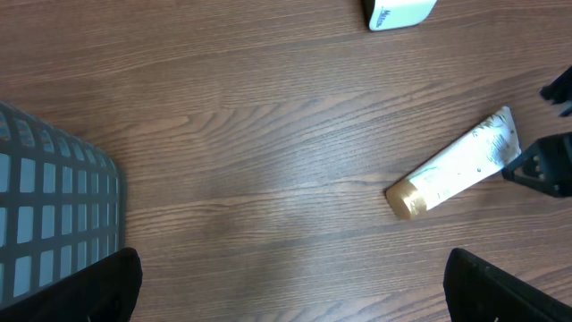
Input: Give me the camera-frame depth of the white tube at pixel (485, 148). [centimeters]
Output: Around 38.7 centimeters
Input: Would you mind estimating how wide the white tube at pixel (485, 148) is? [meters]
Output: Around 0.056 meters
